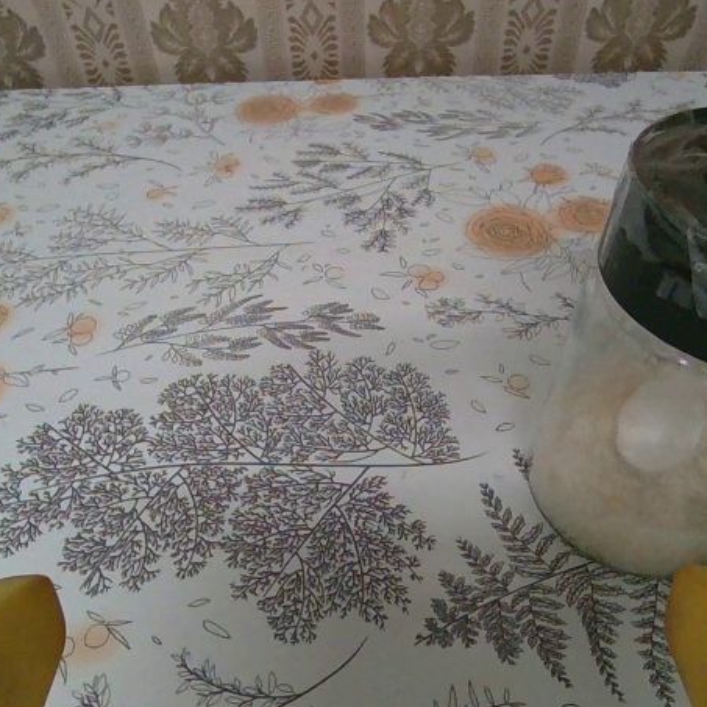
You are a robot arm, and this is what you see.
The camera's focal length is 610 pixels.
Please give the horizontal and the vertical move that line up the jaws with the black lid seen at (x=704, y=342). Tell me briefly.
Shift 0.064 m to the right and 0.029 m up.
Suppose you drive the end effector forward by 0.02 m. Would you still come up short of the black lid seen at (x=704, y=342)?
yes
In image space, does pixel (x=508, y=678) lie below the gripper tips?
Yes.
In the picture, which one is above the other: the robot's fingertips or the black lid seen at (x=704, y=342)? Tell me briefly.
The black lid seen at (x=704, y=342) appears above the robot's fingertips in the picture.
